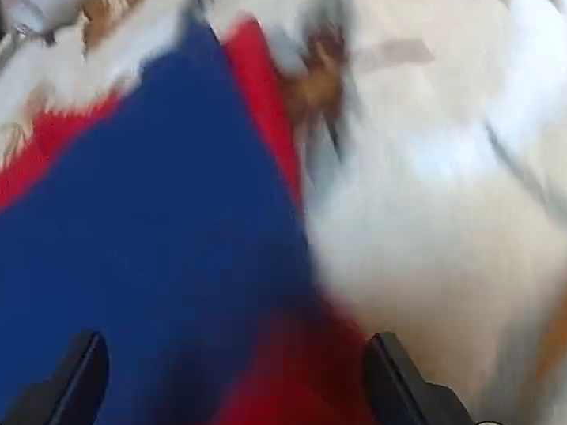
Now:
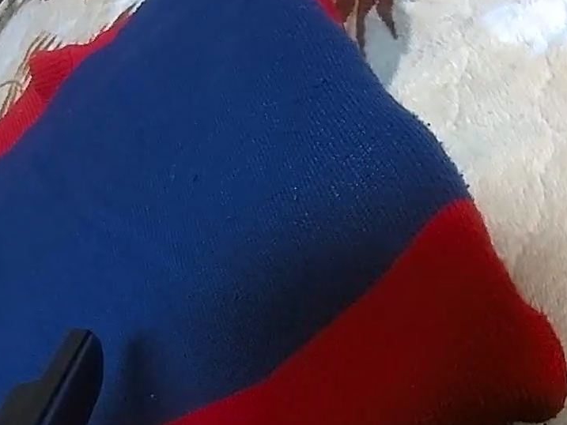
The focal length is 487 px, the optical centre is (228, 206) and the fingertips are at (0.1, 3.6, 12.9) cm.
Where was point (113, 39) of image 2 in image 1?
[107, 112]
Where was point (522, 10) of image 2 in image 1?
[439, 139]
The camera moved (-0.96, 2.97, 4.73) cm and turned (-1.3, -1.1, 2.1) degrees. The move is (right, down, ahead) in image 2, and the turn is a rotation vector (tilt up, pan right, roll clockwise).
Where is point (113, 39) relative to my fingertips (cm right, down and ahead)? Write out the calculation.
Match in image 1: (107, 112)
Lens distortion: too large to triangulate
Estimated depth ≈ 24.7 cm
Right of the camera ≈ -6.2 cm
Down from the camera ≈ -9.0 cm
Offset = (right, down, depth) - fingertips = (-6.2, -9.0, 24.7) - (0.1, 3.6, 12.9) = (-6.3, -12.6, 11.8) cm
Between the fingers? no
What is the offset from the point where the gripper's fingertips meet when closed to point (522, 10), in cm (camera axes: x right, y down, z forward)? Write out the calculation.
Match in image 1: (439, 139)
Lens distortion: too large to triangulate
Estimated depth ≈ 12.5 cm
Right of the camera ≈ 9.3 cm
Down from the camera ≈ -6.2 cm
Offset = (right, down, depth) - fingertips = (9.3, -6.2, 12.5) - (0.1, 3.6, 12.9) = (9.2, -9.8, -0.4) cm
Between the fingers? no
